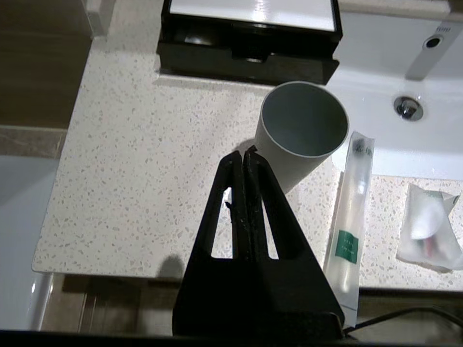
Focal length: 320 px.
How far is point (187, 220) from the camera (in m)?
0.338
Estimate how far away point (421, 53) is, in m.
0.556
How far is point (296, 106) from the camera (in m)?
0.309
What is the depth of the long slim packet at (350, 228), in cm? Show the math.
Real span ≈ 3.7 cm
Edges: (331, 226), (364, 230)
Span in pixels = √((364 − 331)² + (230 − 226)²) = 33 px
Depth = focal length × real span / span in pixels = 320 × 3.7 / 33 = 35.9 cm
